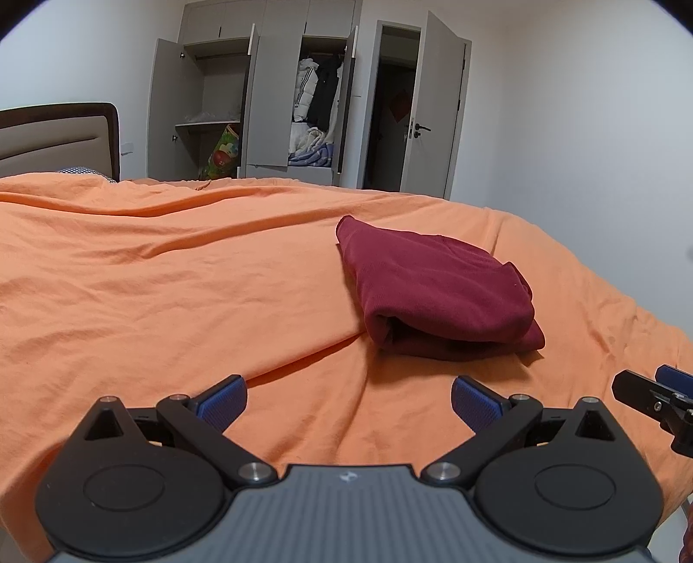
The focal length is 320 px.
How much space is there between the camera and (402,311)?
252 mm

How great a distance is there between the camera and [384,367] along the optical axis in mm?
266

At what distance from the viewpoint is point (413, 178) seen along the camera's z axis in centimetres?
239.1

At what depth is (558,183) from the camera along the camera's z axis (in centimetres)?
175.9

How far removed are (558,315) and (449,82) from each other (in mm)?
2656

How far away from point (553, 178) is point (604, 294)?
178.9 cm

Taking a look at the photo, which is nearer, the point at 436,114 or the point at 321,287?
the point at 321,287

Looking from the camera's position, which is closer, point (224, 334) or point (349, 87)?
point (224, 334)

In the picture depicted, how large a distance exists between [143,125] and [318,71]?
1.662 meters

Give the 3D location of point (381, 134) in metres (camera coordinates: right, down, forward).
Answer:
(0.416, -2.230, 4.067)

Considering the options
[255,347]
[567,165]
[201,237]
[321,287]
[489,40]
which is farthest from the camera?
[489,40]

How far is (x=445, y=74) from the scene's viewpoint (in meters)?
2.145

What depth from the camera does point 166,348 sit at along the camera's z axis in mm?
246

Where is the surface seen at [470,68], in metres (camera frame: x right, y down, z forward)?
(1.086, -2.083, 2.286)

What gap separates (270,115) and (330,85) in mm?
628

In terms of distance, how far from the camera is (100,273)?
32.4 cm

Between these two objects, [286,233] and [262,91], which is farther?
[262,91]

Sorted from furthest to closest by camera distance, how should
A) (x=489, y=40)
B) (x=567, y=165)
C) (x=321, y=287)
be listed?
(x=489, y=40) > (x=567, y=165) > (x=321, y=287)

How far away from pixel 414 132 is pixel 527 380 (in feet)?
7.545

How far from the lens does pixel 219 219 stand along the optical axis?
0.571 meters

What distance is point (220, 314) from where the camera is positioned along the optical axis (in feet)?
1.008

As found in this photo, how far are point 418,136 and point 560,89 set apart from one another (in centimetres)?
117.2

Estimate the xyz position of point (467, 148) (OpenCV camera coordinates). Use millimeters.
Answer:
(1076, -1368, 2658)
